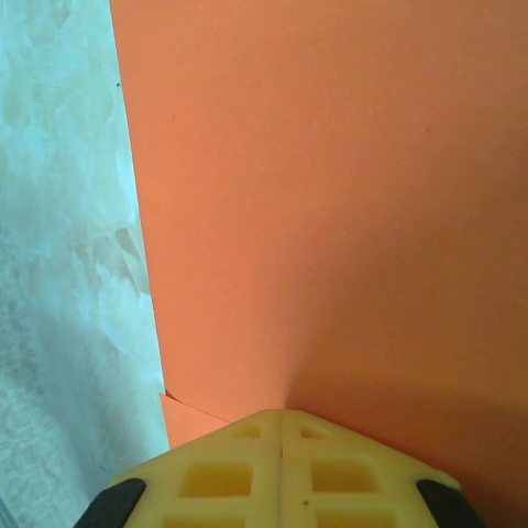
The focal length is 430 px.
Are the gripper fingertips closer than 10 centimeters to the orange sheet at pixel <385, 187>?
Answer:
yes
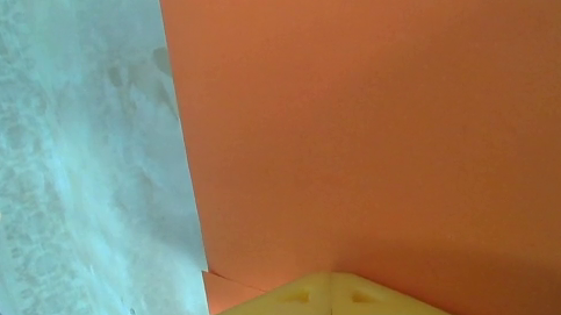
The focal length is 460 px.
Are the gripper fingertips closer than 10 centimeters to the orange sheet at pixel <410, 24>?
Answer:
yes
